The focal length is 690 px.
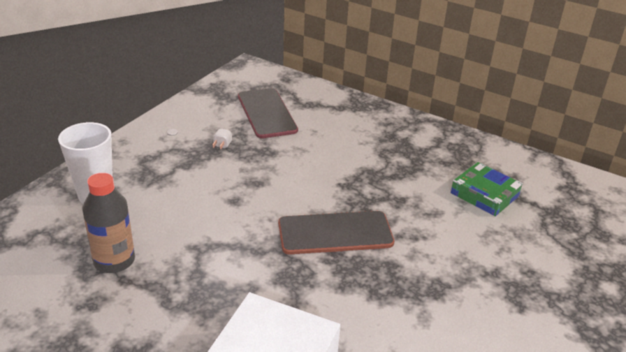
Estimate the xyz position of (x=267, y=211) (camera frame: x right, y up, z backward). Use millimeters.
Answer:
(-67, -52, -1015)

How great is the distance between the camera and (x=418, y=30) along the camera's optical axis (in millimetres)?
1383

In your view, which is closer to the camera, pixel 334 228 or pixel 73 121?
pixel 334 228

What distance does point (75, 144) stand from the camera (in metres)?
0.998

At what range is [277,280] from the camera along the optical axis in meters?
0.901

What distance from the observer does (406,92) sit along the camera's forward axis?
1472 mm

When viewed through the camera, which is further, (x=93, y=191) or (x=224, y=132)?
(x=224, y=132)

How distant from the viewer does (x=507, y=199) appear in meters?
1.034

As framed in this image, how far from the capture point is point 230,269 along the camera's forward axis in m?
0.913

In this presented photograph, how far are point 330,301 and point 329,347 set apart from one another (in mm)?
137

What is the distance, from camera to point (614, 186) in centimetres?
110.4

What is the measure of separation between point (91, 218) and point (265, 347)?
283mm

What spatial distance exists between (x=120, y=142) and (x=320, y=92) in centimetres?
38.7

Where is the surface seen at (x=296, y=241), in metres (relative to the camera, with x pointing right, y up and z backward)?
(-0.023, -0.091, -0.952)

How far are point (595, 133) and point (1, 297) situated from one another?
104.5 cm

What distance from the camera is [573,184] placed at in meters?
1.104

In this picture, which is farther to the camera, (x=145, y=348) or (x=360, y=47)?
(x=360, y=47)
